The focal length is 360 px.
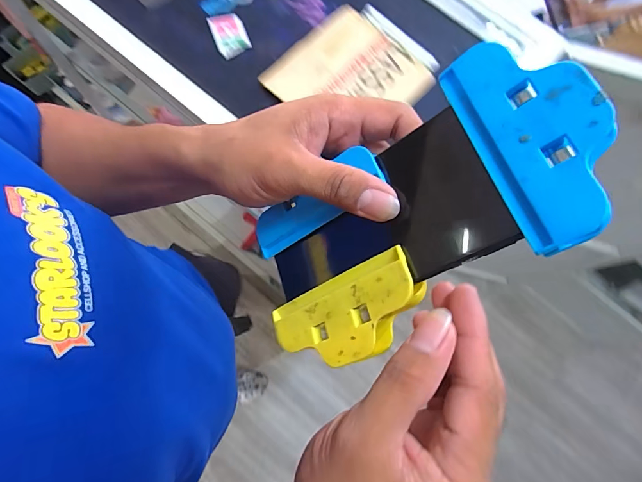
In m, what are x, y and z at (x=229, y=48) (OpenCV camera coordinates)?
(-0.107, -0.223, 0.414)

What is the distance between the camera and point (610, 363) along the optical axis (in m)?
1.353

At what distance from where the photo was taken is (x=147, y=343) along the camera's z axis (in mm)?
236

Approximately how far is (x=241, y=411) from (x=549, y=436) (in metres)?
1.116

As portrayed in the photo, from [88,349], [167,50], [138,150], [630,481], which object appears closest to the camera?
[88,349]

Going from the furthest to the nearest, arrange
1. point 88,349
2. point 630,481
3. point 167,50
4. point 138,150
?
1. point 630,481
2. point 167,50
3. point 138,150
4. point 88,349

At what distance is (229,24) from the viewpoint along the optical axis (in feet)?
1.379

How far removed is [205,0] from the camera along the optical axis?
429 millimetres

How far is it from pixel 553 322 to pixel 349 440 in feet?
5.068

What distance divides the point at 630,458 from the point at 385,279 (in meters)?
1.669

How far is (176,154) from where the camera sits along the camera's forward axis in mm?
239

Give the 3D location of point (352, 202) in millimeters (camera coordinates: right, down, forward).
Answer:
(17, -21, 190)

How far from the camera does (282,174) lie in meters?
0.190

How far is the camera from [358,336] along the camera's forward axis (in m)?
0.192

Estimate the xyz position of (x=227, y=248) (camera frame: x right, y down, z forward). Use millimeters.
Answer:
(-366, 29, 1391)

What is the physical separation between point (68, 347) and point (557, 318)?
1.612m

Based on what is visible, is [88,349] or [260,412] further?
[260,412]

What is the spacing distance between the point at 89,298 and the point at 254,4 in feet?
1.329

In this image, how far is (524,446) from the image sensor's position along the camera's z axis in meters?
1.273

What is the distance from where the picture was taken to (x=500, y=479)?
1.226 m

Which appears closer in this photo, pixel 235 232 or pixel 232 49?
pixel 232 49

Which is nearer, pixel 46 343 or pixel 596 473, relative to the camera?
pixel 46 343

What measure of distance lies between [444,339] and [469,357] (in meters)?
0.015
